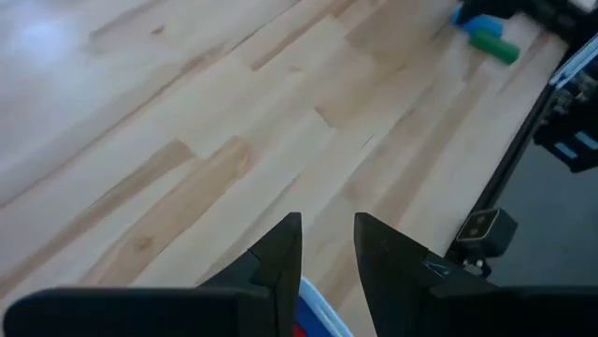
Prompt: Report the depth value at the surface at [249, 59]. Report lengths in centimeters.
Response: I'd say 39cm.

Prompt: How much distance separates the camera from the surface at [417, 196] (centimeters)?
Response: Close to 37cm.

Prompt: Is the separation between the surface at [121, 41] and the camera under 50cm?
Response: Yes

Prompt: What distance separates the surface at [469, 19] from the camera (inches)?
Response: That's 18in.

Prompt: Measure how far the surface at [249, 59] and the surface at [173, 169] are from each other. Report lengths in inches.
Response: Roughly 7in.

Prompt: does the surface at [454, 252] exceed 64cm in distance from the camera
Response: No

